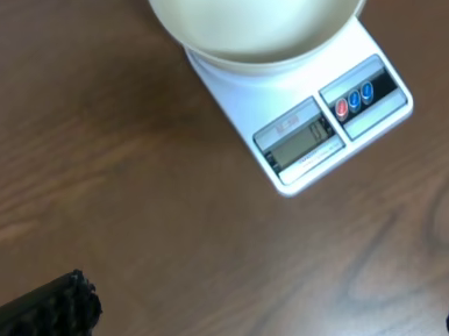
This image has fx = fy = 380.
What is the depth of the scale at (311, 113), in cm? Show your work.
Actual span ≈ 15.1 cm
Opposite edges: (235, 127), (369, 36)
Apparent span = sqrt((369 - 235)^2 + (127 - 36)^2) = 162 px
Distance from the camera = focal length * actual span / apparent span = 380 * 15.1 / 162 = 35.4 cm
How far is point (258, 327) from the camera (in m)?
0.33
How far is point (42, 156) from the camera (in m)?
0.35
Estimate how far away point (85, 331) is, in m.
0.10
